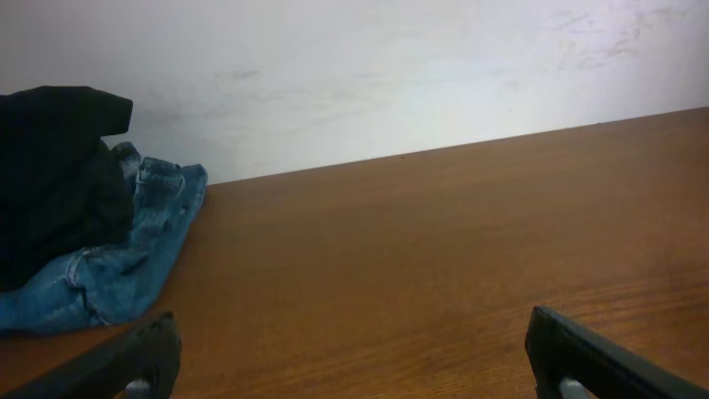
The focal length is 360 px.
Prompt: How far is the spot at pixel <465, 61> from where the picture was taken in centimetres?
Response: 60

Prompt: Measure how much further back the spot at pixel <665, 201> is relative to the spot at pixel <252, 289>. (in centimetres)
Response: 8

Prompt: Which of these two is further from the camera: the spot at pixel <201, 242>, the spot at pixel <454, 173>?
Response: spot at pixel <454, 173>

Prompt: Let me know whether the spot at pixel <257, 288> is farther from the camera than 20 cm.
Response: yes

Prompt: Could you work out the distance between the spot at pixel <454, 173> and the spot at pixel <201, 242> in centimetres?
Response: 38

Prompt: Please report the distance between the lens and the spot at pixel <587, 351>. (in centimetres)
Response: 7

